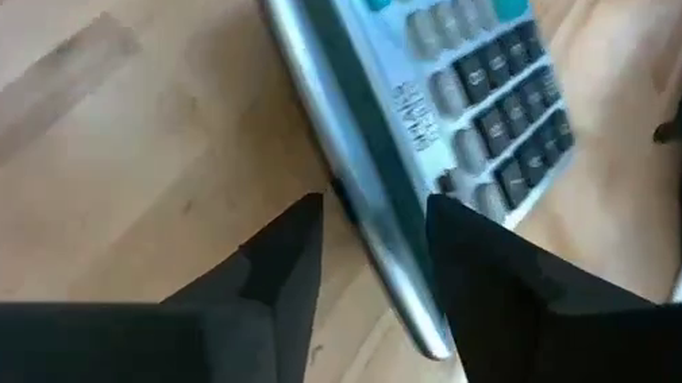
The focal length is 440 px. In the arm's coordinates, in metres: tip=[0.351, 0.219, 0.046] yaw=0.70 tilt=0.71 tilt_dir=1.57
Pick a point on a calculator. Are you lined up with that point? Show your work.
Calculator: at (397, 7)
Going straight down, the gripper lands at: (389, 214)
Error right in the image ≈ 0.000 m
Error up in the image ≈ 0.052 m
Image right, in the arm's axes = (cos(yaw), sin(yaw)) = (cos(0.70), sin(0.70)) = (0.765, 0.644)
Image up, in the arm's axes = (-sin(yaw), cos(yaw)) = (-0.644, 0.765)
Move = error right · image right + error up · image up = 0.000 · (0.765, 0.644) + 0.052 · (-0.644, 0.765) = (-0.033, 0.040) m
Goal = tip + move = (0.351, 0.219) + (-0.033, 0.040) = (0.318, 0.259) m
Length of the move = √((-0.033)² + 0.040²) = 0.052 m
Lined up (within 0.02 m)? 0.052 ≥ 0.02, so no
